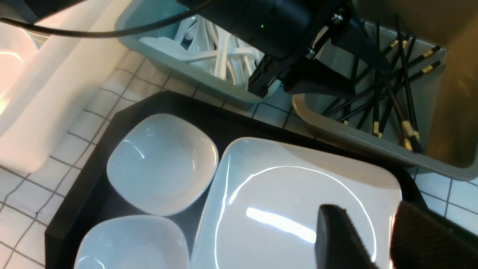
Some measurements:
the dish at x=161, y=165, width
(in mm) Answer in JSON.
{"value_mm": 125}
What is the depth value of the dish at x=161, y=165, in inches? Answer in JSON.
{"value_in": 17.8}
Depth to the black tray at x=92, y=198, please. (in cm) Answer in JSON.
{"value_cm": 41.8}
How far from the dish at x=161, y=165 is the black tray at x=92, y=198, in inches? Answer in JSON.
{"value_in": 3.6}
